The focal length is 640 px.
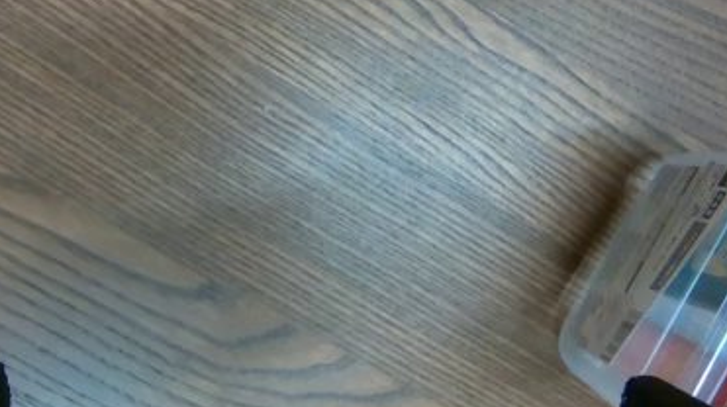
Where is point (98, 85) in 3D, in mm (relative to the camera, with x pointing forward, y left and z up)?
(254, 110, 49)

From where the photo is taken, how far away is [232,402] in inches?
10.98

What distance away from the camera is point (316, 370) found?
0.933ft

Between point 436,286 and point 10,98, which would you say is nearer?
point 10,98

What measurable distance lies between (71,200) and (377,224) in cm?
13.1

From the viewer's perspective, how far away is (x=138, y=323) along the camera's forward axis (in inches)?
10.54

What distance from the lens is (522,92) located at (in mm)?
288

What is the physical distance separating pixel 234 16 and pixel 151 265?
11.1 cm

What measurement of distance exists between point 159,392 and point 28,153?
0.381 feet

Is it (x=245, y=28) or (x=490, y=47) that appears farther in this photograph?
(x=490, y=47)

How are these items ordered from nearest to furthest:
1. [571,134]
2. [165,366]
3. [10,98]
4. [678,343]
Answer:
[678,343]
[10,98]
[165,366]
[571,134]

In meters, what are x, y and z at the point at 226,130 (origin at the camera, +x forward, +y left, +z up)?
(0.266, 0.059, 0.031)

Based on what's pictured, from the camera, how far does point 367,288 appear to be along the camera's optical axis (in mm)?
285

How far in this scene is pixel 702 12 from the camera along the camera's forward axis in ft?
0.98

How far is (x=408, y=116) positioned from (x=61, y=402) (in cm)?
19.4

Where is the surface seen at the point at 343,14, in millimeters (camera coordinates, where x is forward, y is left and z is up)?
(270, 9, 81)

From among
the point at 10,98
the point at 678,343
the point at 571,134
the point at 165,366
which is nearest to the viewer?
the point at 678,343

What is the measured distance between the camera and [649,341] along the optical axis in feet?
0.76

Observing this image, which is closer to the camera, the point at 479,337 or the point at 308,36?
the point at 308,36

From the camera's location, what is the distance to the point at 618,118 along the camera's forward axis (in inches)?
11.73

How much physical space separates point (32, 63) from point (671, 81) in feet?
0.92

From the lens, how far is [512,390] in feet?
0.99
